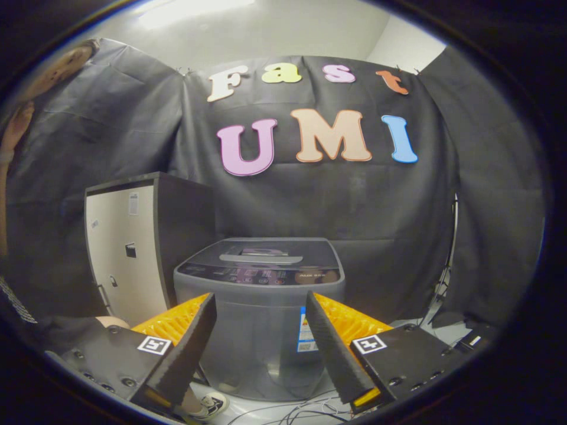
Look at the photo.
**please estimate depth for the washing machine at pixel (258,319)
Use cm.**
Around 33.6 centimeters.

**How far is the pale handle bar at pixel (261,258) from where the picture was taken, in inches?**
Around 18.4 inches.

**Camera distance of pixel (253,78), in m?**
Around 0.817 meters.

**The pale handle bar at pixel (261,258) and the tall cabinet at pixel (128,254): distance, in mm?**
Around 354 millimeters.

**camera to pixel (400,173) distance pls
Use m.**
Around 0.742 meters.

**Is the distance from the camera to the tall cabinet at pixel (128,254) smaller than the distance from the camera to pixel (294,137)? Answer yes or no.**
Yes.

